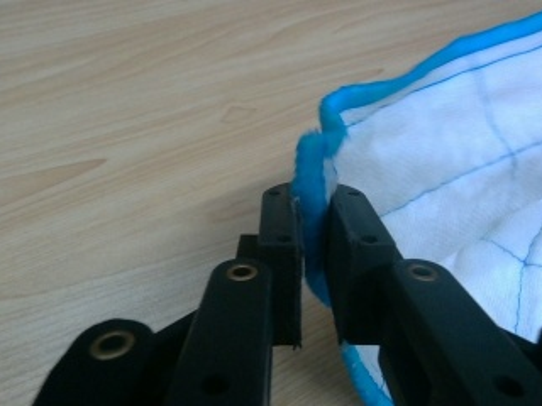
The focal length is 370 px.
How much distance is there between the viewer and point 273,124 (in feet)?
0.66

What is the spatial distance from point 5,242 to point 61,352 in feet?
0.19

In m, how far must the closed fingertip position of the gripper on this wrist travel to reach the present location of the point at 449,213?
0.04

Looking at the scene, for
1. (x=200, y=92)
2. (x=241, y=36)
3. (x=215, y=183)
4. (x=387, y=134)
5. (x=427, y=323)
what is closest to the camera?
(x=427, y=323)

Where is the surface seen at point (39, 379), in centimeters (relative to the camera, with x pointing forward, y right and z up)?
(12.9, -8.2, -6.3)

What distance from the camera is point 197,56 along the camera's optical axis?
230mm

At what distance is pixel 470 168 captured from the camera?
10.6 cm

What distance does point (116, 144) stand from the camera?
18.8 centimetres

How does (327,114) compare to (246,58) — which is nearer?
(327,114)

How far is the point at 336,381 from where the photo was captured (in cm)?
13.4

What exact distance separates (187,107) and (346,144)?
0.12 m

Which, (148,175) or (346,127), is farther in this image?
(148,175)

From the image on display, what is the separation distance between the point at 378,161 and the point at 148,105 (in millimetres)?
145

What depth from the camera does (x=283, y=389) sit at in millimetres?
132

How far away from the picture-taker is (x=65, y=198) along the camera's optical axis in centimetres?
16.9

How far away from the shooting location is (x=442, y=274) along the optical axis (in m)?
0.07

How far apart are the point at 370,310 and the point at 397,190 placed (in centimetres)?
4.5

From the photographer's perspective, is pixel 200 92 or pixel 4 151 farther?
pixel 200 92

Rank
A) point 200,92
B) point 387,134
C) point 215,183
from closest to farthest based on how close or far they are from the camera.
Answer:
point 387,134 → point 215,183 → point 200,92

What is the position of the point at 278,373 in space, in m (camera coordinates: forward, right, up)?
(0.135, 0.003, -0.063)

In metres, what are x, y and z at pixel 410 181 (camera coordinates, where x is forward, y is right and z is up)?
(0.108, 0.042, 0.006)

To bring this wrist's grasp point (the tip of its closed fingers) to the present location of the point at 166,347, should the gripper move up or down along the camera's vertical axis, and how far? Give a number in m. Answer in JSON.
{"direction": "down", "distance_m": 0.018}

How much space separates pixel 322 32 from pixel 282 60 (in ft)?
0.14

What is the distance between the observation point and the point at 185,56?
0.751 ft

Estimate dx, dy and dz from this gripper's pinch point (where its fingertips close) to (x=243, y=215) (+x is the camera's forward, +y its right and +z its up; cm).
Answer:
(5.8, -2.5, 0.1)

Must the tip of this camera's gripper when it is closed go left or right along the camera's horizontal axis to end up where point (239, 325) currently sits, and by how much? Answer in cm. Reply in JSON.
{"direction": "left", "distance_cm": 1.7}

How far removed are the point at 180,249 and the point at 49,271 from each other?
0.173 feet
